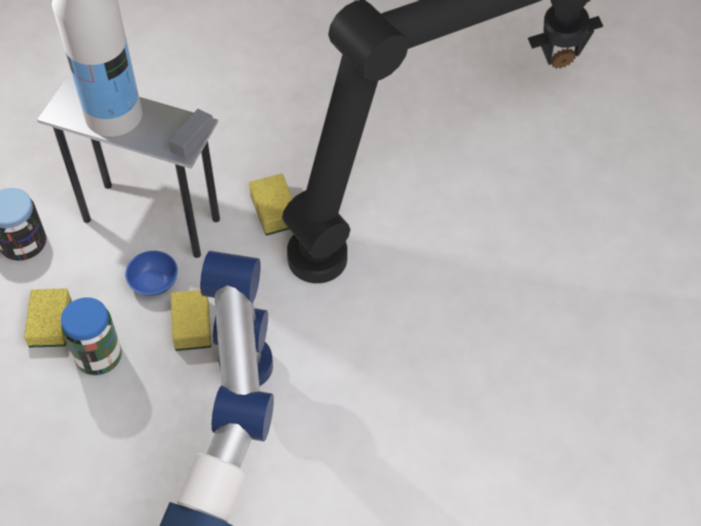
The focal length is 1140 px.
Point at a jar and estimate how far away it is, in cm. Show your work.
Pixel: (90, 336)
Edge pixels: (68, 345), (113, 327)
Size in pixels = √((113 − 68)² + (345 − 327)²) = 48 px
Physical size ≈ 7.2 cm
Depth = focal length × physical size / size in pixels = 1140 × 7.2 / 48 = 171.0 cm
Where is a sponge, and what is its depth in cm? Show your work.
Pixel: (46, 318)
Edge pixels: (44, 346), (51, 288)
Size in pixels = √((51 − 44)² + (346 − 288)²) = 58 px
Physical size ≈ 9.7 cm
Depth = focal length × physical size / size in pixels = 1140 × 9.7 / 58 = 190.7 cm
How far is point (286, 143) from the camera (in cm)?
206.3
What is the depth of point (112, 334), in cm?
174.4
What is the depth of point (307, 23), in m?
2.233
